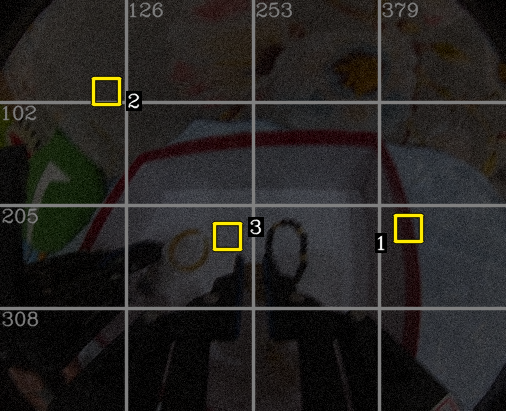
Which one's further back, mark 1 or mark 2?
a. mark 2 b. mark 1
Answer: a
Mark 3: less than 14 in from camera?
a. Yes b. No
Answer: a
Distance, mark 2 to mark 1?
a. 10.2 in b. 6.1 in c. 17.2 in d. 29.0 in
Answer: c
